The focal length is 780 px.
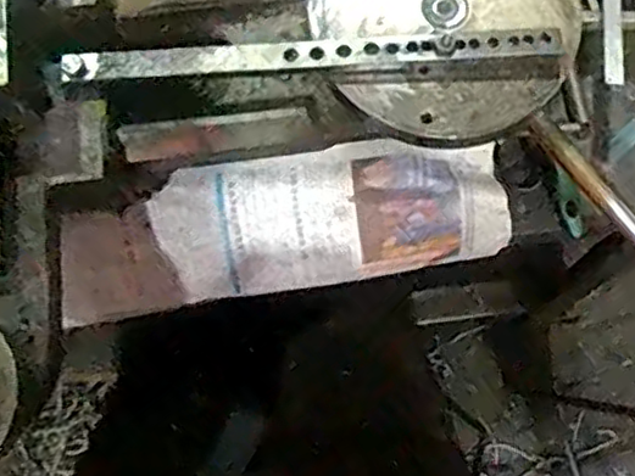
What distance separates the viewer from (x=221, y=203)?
2.075 feet

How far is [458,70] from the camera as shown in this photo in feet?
1.728

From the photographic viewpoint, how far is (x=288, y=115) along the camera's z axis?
1.809ft

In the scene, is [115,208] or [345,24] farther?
[115,208]

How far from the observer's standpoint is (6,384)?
471 mm

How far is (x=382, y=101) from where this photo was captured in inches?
20.96

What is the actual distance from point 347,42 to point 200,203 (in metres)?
0.181

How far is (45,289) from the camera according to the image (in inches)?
20.13

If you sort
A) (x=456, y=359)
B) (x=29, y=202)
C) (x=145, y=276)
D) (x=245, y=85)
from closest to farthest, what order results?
(x=29, y=202)
(x=245, y=85)
(x=145, y=276)
(x=456, y=359)

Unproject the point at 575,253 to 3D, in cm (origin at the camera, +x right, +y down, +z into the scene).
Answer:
(35.8, 2.2, 105.1)

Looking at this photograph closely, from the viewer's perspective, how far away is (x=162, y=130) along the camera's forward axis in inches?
21.97

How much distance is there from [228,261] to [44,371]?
183mm

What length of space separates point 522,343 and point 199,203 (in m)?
0.832

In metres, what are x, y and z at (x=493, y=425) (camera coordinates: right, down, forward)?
(0.297, 0.317, 1.300)

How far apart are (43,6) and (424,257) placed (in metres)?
0.342

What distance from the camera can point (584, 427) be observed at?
4.216 feet

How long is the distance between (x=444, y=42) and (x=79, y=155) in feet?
0.829

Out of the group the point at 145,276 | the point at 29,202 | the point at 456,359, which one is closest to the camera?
the point at 29,202

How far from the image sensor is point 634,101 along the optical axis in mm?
672

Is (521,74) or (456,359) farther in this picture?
(456,359)

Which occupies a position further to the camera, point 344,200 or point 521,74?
point 344,200

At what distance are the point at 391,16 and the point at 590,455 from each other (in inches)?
38.93

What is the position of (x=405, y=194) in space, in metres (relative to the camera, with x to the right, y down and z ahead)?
(0.070, -0.035, 0.615)
